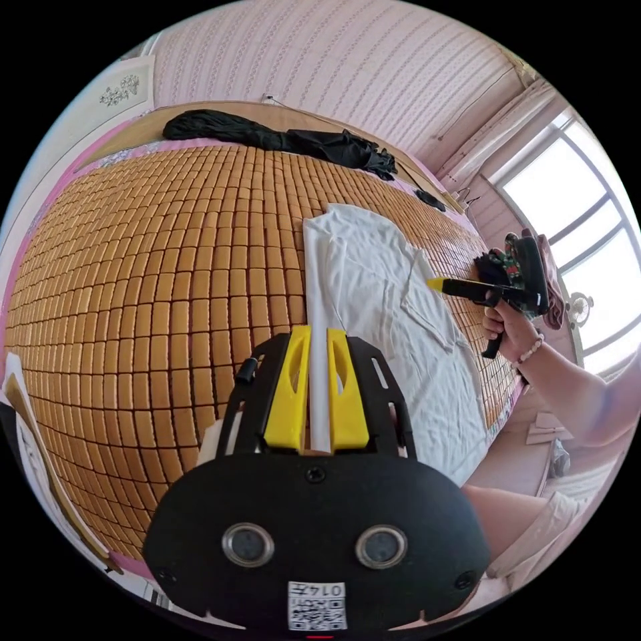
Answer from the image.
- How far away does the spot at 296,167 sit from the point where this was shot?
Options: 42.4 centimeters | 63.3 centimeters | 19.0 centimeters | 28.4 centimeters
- 42.4 centimeters
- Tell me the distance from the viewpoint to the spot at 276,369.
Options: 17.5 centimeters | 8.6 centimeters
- 8.6 centimeters
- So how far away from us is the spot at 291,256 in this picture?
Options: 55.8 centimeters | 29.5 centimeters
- 29.5 centimeters
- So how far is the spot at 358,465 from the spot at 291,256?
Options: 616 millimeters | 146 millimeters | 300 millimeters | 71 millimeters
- 300 millimeters
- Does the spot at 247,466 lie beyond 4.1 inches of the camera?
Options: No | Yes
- No
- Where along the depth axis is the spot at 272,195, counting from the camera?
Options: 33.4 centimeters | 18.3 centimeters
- 33.4 centimeters
